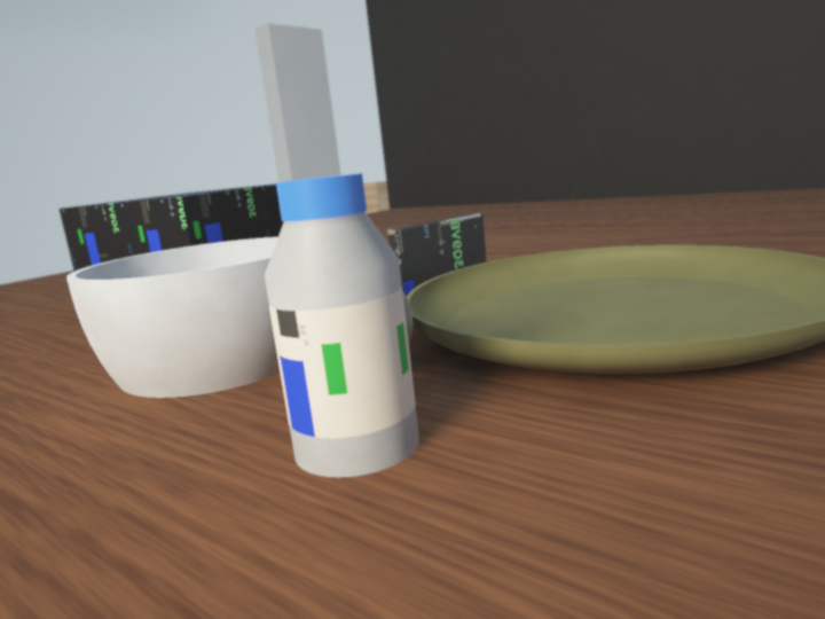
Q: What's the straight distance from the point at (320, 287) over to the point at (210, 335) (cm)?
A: 12.5 centimetres
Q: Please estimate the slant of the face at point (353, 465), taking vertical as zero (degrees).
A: 0 deg
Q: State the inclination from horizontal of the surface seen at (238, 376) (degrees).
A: 67 deg
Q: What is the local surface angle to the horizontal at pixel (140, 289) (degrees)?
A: 89 deg
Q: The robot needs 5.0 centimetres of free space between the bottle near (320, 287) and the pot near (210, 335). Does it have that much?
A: Yes
